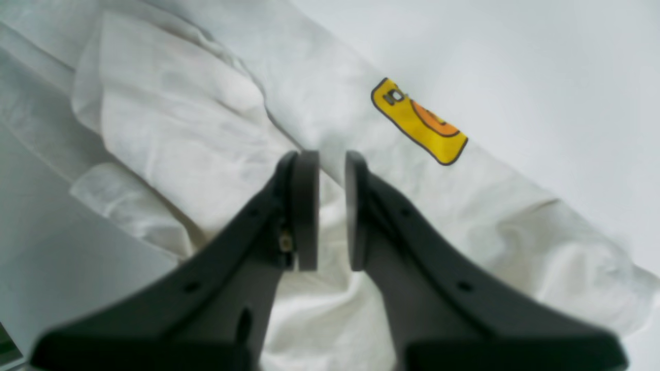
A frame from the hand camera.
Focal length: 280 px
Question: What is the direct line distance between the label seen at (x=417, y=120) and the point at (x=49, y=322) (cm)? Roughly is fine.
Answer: ~29 cm

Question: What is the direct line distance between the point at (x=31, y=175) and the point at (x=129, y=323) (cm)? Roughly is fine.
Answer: ~22 cm

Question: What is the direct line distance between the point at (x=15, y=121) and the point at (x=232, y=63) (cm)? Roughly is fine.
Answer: ~14 cm

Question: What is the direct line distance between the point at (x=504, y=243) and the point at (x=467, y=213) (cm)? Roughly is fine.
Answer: ~3 cm

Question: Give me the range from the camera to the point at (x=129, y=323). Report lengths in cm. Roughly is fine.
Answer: ~5 cm

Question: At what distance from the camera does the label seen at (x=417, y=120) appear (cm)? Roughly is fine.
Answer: ~21 cm

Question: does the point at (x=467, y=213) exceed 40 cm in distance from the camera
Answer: no

